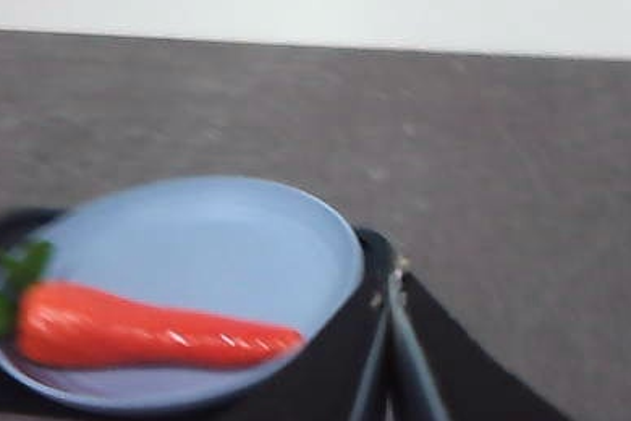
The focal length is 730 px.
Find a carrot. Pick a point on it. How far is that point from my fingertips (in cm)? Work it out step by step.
Where the fingertips would meet: at (395, 325), depth ≈ 12.3 cm
Carrot: at (73, 326), depth ≈ 35.4 cm
Forward = object depth - fingertip depth = 35.4 - 12.3 = 23.1 cm
Right of the fingertips ≈ -15.4 cm
Down from the fingertips ≈ 5.6 cm
Straight-line distance = √(forward² + right² + down²) = √(23.1² + (-15.4)² + 5.6²) = 28.3 cm
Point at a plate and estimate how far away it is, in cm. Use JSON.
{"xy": [245, 248], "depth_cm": 45.8}
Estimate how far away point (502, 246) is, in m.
0.481
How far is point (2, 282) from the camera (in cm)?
38.9
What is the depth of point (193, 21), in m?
0.816
